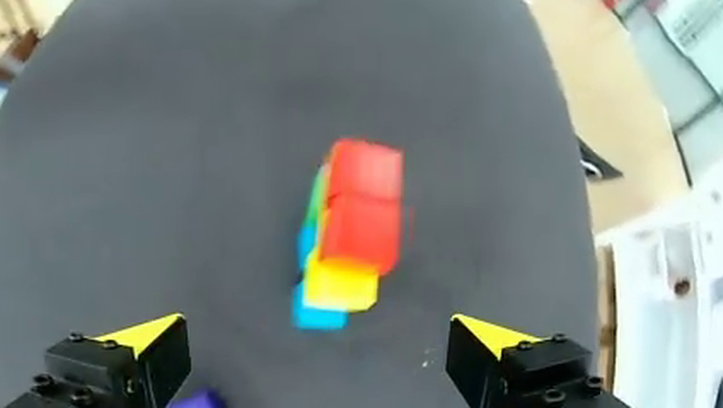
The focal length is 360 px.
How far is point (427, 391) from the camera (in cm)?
24.2
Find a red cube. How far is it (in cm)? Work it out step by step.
Pixel: (360, 233)
Endpoints: (323, 229), (399, 240)
Size in pixels = √((399 − 323)² + (240 − 229)²) = 77 px
True size ≈ 3.4 cm
Distance from the camera = focal length × true size / size in pixels = 360 × 3.4 / 77 = 15.9 cm
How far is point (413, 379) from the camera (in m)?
0.244
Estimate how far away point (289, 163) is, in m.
0.290
